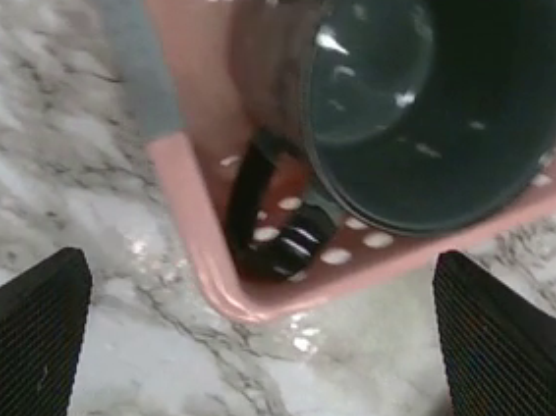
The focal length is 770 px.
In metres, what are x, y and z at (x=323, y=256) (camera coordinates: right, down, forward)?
(0.014, 0.015, 0.247)

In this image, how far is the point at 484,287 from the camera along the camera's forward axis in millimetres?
121

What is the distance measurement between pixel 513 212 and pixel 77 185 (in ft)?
0.51

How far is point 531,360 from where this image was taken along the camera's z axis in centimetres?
9.1

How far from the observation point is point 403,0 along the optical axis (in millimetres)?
281

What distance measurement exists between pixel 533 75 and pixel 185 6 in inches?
4.88

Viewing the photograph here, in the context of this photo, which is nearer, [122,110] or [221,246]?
[221,246]

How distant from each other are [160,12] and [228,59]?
30 millimetres

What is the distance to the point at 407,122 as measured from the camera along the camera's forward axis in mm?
293

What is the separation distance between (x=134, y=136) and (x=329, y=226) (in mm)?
97

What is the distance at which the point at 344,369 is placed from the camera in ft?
1.14

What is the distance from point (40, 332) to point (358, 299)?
22.9cm

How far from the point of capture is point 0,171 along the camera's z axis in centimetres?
27.9

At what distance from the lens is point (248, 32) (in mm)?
261

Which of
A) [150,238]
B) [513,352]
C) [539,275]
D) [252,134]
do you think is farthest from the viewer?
[539,275]

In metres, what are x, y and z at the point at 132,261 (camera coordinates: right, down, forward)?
(-0.057, 0.021, 0.304)

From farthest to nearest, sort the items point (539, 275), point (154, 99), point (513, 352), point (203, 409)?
point (539, 275) → point (203, 409) → point (154, 99) → point (513, 352)

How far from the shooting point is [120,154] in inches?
11.35

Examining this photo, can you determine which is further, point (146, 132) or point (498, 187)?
point (498, 187)

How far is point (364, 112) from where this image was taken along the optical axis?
0.970 feet

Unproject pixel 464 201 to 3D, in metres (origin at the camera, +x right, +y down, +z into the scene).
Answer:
(0.058, -0.002, 0.238)

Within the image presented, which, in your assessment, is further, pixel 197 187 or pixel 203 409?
pixel 203 409

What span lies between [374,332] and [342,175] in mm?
108
